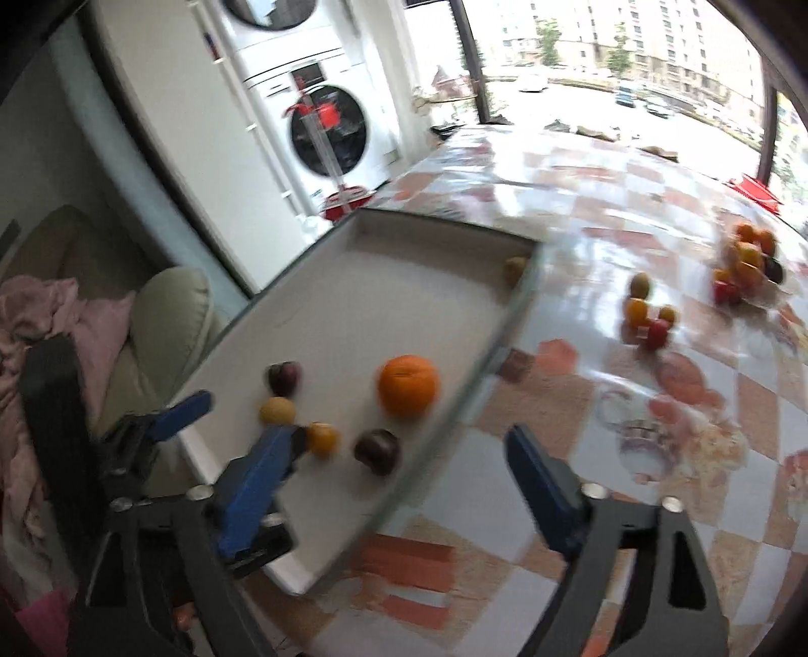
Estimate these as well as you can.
Pushing the white tray seen at <391, 283> to the dark purple round fruit seen at <377, 448> moves it, in depth from the camera, closer
the on-screen vertical direction for getting the dark purple round fruit seen at <377, 448> to the white tray seen at <391, 283> is up
